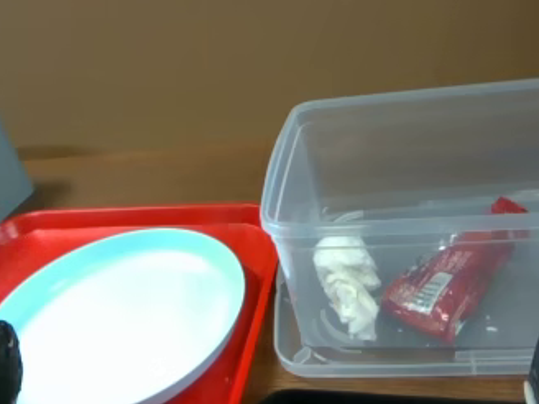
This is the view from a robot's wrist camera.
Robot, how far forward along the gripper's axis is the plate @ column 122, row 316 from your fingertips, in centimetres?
22.8

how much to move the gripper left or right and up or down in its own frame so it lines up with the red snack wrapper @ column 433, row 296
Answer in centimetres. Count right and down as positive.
(8.4, 11.9)

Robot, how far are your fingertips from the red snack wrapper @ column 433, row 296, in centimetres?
21.4

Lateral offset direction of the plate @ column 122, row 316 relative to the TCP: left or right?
left

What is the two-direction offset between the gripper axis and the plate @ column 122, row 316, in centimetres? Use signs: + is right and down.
(-11.2, 19.6)

